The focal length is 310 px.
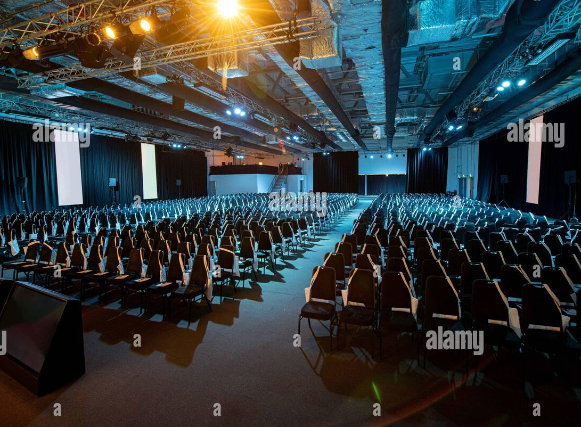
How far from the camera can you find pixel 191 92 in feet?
35.4

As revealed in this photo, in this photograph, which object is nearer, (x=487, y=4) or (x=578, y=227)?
(x=487, y=4)

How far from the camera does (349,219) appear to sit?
691 inches

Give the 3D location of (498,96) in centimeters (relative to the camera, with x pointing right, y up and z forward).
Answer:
(838, 468, 1238)

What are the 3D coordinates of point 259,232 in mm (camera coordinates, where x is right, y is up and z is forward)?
(-811, -522, 8155)

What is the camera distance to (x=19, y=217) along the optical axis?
11.4 metres

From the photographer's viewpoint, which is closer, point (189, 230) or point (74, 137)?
point (189, 230)

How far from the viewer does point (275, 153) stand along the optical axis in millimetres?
32726

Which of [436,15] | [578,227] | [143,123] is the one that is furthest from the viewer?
[143,123]

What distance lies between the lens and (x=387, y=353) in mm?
3519

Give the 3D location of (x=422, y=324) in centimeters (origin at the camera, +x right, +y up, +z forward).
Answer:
(156, -131, 351)

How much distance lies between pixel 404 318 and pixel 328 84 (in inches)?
395

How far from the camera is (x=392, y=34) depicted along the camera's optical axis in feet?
16.5

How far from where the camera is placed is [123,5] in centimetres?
560

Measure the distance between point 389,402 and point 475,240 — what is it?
4441 millimetres

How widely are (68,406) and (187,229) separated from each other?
21.3 ft

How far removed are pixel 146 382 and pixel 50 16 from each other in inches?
259

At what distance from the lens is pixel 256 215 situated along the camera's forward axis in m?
13.7

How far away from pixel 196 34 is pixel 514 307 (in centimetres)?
727

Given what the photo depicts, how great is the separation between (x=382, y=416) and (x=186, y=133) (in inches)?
665

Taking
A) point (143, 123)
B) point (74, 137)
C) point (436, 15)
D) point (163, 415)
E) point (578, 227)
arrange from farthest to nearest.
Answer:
point (74, 137) → point (143, 123) → point (578, 227) → point (436, 15) → point (163, 415)

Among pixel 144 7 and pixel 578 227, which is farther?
pixel 578 227

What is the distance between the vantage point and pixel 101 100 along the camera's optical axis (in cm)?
1259
